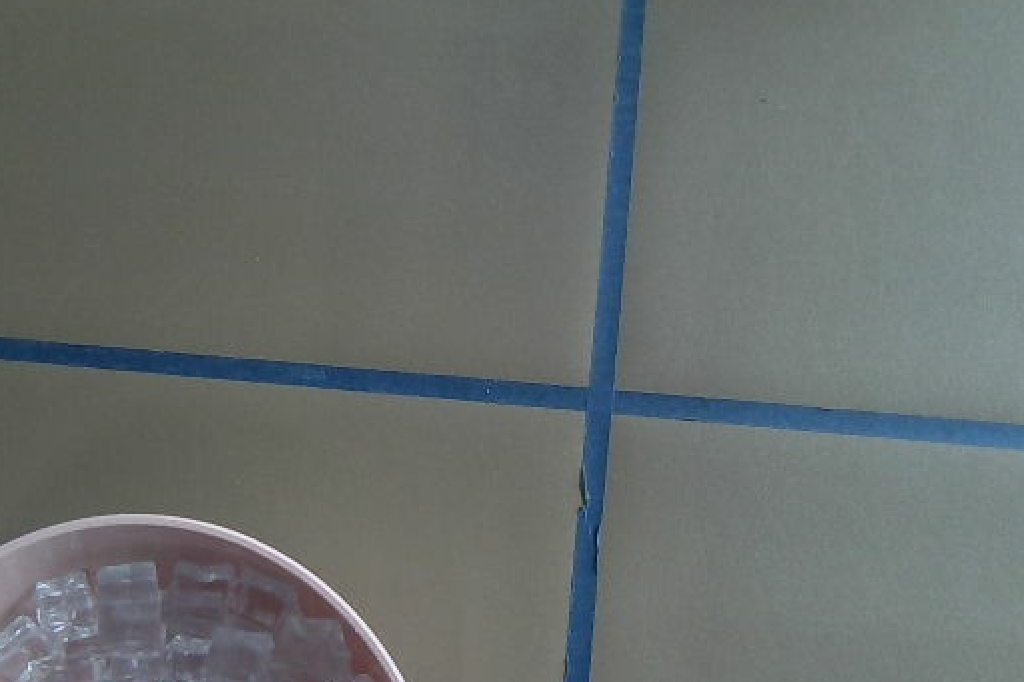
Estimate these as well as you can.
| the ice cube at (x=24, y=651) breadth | 2.3 cm |
